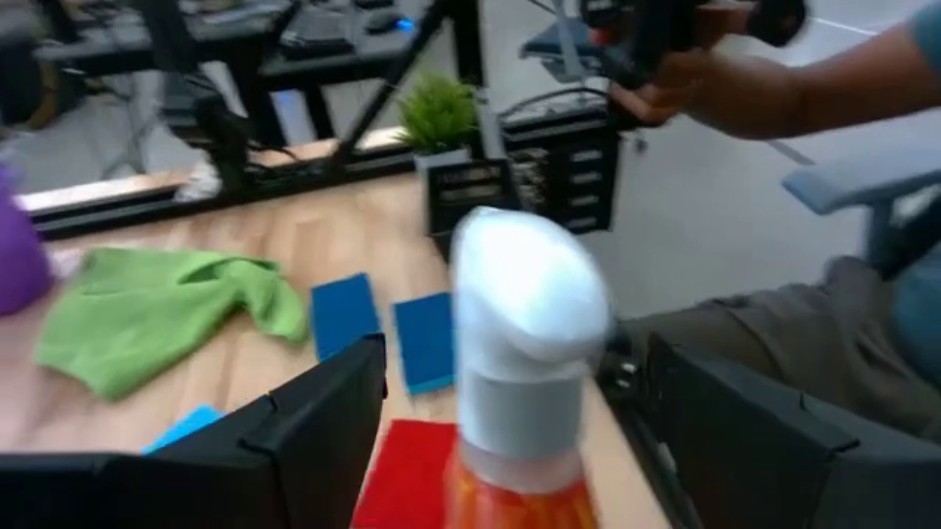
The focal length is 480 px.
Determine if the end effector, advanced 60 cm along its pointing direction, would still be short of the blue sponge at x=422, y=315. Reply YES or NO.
NO
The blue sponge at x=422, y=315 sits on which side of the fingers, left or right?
left
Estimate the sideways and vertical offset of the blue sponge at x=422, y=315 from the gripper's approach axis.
6.2 cm to the left / 14.4 cm down
